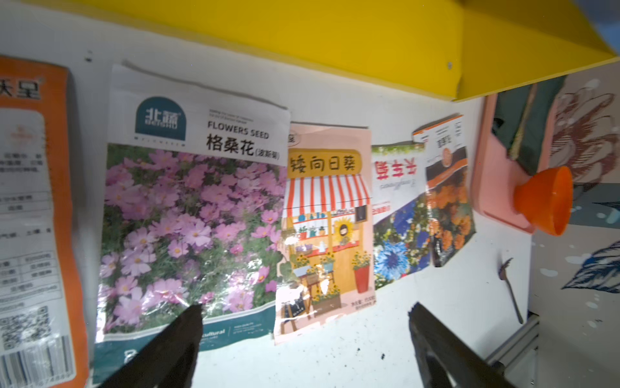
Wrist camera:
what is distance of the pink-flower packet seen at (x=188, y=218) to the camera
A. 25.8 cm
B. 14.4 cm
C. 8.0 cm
B

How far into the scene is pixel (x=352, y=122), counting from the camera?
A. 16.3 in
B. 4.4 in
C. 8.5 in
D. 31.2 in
C

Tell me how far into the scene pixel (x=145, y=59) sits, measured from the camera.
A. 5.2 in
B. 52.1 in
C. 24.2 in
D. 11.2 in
A

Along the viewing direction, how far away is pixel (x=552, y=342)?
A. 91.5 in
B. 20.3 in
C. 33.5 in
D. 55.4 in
B

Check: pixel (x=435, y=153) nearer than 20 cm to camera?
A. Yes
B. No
B

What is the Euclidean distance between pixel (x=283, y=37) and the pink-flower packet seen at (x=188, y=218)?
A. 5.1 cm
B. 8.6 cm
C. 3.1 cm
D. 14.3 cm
D

